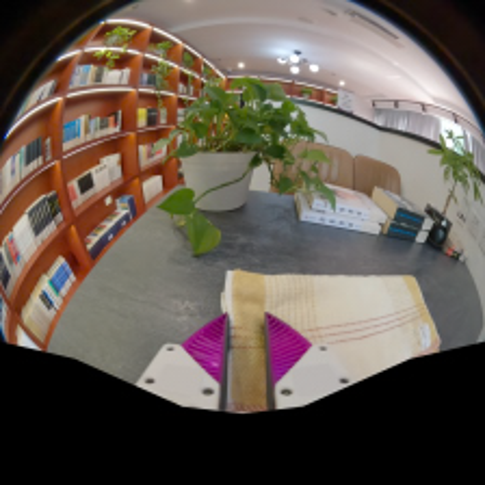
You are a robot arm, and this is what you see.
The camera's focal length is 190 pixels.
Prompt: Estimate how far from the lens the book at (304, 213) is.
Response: Depth: 38.9 centimetres.

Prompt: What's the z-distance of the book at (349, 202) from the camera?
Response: Somewhere near 40.2 centimetres.

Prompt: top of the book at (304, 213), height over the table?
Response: It reaches 2.8 centimetres.

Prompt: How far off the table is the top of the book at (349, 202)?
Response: Its top is 5.0 centimetres up.

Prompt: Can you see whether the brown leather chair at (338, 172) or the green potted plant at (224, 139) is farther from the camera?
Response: Probably the brown leather chair.

